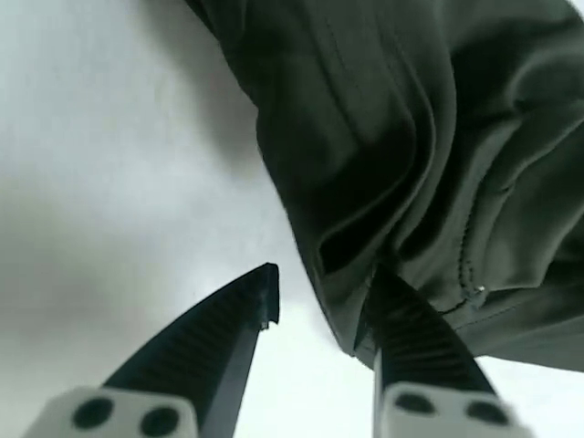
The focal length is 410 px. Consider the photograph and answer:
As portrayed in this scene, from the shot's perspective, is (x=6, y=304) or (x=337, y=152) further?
(x=6, y=304)

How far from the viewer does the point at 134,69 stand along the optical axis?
5.80 inches

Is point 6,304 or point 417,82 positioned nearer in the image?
point 417,82

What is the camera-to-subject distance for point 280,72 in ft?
0.41

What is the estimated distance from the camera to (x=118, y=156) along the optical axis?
154 millimetres

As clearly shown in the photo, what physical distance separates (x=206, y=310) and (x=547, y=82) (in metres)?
0.14

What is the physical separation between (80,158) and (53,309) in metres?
0.06

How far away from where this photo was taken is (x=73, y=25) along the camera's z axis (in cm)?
14.3

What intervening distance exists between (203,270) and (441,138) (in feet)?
0.34

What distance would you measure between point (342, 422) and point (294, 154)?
12.5 centimetres

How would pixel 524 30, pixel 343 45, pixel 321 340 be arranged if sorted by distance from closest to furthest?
pixel 343 45
pixel 524 30
pixel 321 340

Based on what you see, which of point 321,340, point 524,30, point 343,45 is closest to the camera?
point 343,45

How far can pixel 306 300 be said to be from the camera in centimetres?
17.2

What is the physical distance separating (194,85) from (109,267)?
7.8cm

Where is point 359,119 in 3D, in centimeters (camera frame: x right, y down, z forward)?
(1.8, -3.2, 12.9)

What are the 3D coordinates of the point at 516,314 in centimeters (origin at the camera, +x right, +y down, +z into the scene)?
(8.8, 3.9, 16.9)

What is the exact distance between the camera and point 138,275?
16.4 centimetres

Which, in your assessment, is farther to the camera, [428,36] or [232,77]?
[232,77]

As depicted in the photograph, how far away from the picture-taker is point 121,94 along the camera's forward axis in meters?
0.15

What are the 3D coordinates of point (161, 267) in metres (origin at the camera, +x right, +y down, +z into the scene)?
(-0.056, 0.019, 0.164)

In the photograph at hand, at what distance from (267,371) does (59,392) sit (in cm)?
8.7

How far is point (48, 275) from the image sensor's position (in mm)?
162

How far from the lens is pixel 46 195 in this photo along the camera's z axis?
0.15 meters
